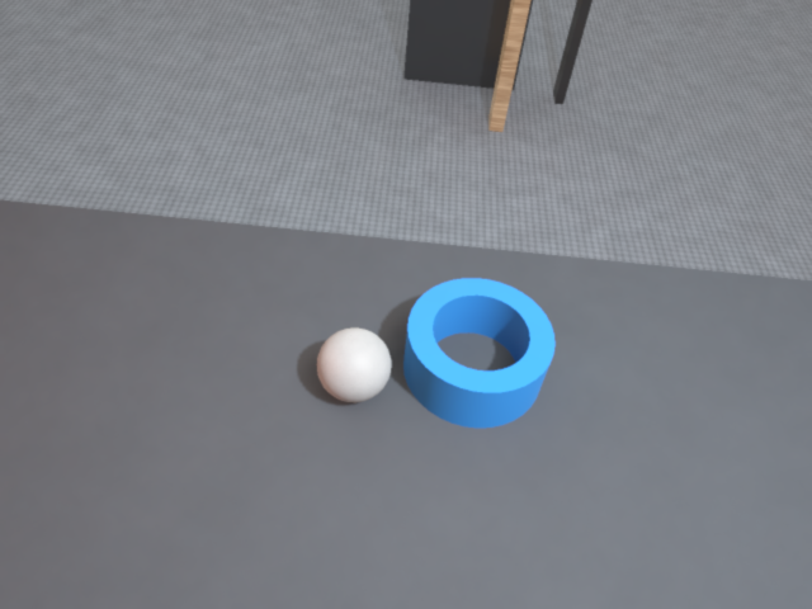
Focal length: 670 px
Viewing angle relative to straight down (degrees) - 42°
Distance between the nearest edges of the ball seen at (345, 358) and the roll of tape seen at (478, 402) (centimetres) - 1.4 cm
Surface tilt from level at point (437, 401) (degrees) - 90°
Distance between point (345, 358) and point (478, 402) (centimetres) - 10.3 cm
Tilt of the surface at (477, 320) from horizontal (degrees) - 90°
